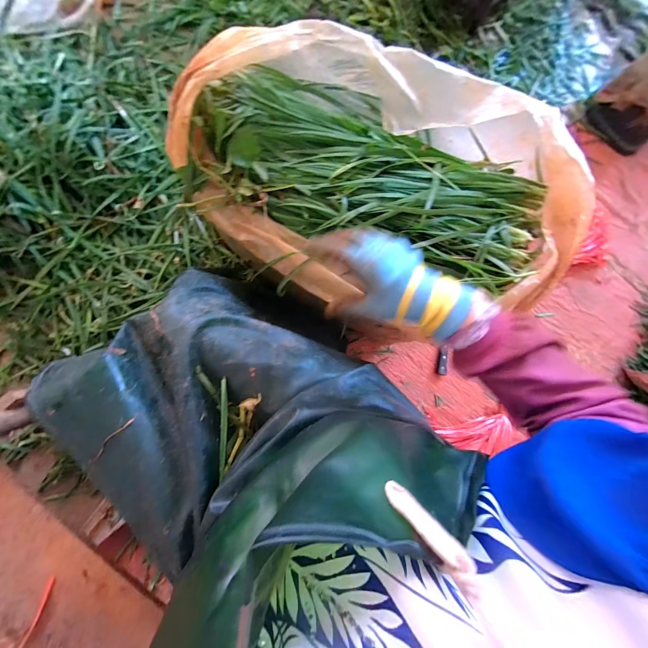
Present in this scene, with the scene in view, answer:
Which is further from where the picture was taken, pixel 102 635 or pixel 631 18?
pixel 631 18

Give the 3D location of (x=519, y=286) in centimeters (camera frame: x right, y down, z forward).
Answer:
(25.5, -4.9, 38.4)

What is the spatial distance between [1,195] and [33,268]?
15.4cm

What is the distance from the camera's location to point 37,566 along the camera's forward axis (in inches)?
14.18

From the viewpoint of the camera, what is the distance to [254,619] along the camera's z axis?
167 millimetres

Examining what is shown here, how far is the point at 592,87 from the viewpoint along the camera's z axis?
3.119 ft

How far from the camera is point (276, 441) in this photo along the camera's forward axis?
0.322m

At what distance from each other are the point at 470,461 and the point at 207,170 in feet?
1.720

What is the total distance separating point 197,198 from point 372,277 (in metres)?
0.371

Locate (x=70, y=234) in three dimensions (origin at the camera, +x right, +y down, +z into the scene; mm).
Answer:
(-562, -198, 649)

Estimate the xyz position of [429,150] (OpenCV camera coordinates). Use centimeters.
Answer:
(17.4, -28.6, 48.2)

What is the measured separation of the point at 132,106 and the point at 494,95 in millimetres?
803

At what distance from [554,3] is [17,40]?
1.525 meters

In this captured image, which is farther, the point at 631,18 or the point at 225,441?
the point at 631,18

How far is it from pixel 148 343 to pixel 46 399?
115 mm

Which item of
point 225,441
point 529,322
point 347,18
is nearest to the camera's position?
point 529,322

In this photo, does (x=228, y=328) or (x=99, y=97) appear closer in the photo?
(x=228, y=328)

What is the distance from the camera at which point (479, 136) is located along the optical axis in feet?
1.611

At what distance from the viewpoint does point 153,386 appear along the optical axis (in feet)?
1.225

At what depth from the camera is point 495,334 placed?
289 millimetres

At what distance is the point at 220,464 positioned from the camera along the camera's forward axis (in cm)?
34.8

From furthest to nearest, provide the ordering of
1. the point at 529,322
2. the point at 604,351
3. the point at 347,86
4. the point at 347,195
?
the point at 604,351, the point at 347,86, the point at 347,195, the point at 529,322

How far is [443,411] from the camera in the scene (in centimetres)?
80.2
